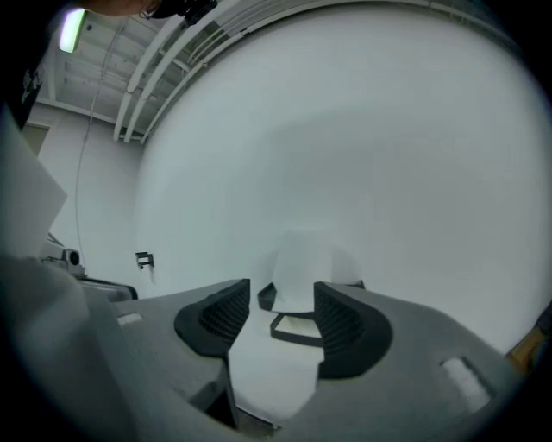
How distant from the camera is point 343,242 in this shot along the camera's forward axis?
0.226 meters

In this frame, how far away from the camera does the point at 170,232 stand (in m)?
0.526

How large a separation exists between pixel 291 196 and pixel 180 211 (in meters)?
0.491

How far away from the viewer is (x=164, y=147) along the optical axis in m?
0.724

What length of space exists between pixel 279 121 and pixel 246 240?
12.87 inches

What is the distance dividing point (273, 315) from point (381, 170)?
15.54 inches

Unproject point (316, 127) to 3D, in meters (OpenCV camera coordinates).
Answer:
(0.090, -0.211, 0.259)

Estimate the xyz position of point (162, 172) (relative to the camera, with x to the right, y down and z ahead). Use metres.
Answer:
(-0.743, -0.301, 0.658)

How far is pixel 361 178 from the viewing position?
0.217 m

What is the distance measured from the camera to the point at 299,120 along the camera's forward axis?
277 mm

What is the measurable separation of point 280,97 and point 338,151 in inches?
10.30

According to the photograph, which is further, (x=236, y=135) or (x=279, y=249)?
(x=236, y=135)

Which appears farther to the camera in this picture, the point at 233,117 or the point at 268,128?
the point at 233,117

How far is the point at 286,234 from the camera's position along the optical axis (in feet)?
0.901

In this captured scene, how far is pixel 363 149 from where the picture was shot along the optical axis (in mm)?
216

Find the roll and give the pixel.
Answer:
(302,269)

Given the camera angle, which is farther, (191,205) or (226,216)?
(191,205)

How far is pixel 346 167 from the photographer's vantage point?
0.756ft
